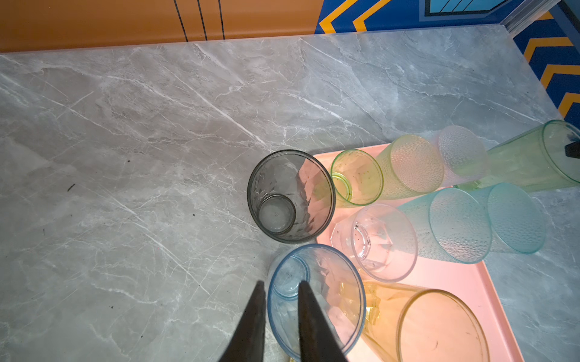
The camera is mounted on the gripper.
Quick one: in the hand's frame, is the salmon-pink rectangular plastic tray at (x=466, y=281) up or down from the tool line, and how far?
20.3 cm down
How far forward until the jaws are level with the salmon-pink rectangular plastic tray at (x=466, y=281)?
16.2 cm
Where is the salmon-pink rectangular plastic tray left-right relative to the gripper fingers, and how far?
29.8 cm right
